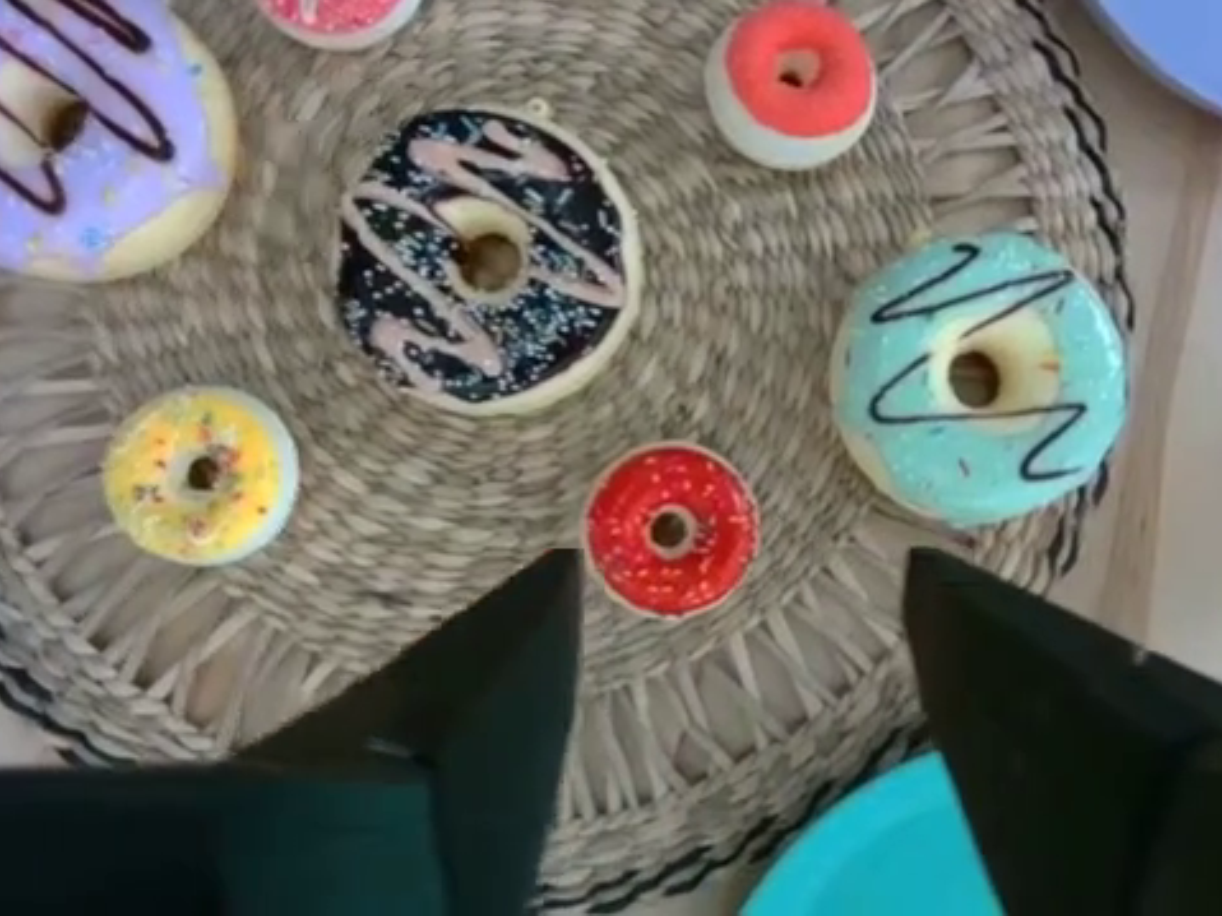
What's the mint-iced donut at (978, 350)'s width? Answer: 8.1cm
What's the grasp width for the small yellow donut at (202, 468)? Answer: 4.9cm
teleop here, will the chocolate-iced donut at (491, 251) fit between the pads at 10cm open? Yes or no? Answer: Yes
